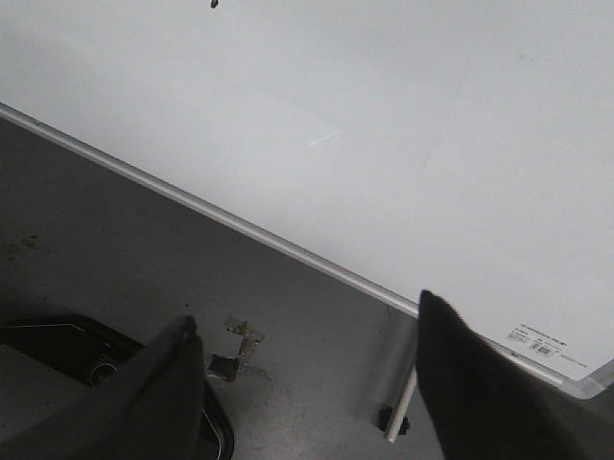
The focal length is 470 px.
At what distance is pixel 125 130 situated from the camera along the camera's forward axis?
447 millimetres

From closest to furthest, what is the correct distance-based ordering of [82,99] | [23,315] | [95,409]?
[95,409]
[82,99]
[23,315]

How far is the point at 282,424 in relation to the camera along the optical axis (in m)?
1.050

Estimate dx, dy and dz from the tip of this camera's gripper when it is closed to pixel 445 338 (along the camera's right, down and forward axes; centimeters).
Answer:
(2.6, -0.8, -2.1)

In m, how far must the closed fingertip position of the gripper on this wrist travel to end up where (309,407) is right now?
1.027

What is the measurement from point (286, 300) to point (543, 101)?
876mm

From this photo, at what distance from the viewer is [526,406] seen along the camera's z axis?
0.072 meters

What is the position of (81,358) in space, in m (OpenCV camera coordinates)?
(-0.429, 0.269, 0.917)

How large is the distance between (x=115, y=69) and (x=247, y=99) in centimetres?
12.2

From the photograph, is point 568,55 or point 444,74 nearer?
point 568,55

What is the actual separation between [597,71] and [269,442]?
38.41 inches

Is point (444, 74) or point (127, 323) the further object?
point (127, 323)

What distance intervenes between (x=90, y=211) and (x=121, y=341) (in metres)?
0.320

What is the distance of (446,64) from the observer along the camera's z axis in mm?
320

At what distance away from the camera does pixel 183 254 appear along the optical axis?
1121 mm

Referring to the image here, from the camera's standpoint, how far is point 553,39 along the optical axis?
291 millimetres

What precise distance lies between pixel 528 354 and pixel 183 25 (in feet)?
1.395

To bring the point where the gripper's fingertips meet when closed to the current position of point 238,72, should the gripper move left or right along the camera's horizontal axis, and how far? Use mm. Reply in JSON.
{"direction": "left", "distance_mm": 55}

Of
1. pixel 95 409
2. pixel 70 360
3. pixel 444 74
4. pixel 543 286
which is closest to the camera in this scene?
pixel 95 409

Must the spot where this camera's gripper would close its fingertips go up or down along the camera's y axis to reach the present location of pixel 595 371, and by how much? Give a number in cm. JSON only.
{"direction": "down", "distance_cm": 11.0}

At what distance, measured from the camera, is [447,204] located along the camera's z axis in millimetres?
386

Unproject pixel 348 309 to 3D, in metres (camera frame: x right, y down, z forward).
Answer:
(0.107, 0.216, 1.134)

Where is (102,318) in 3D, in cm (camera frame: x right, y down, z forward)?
(-45.3, 22.3, 106.7)

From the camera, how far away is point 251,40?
35.4cm

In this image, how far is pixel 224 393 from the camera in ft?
3.459

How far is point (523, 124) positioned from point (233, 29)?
218 mm

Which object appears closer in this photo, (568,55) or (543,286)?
(568,55)
